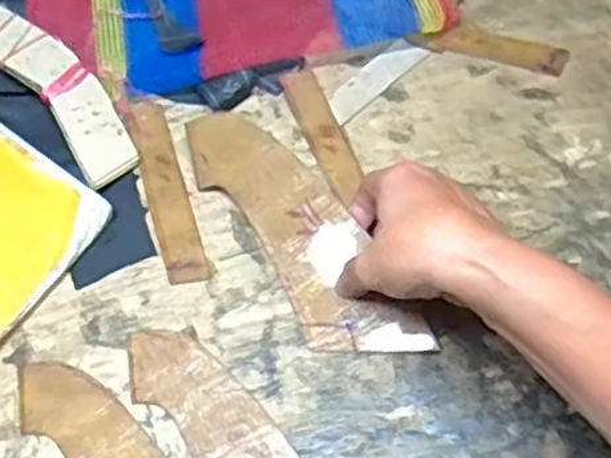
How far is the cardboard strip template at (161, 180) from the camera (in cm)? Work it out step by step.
Edge pixels: (136, 99), (192, 283)
Physical size ~ 12.2 cm
Size in pixels = sqrt((192 - 136)**2 + (283 - 99)**2) = 192 px
Focal length ~ 790 px
Depth = focal length * physical size / size in pixels = 790 * 12.2 / 192 = 50.2 cm
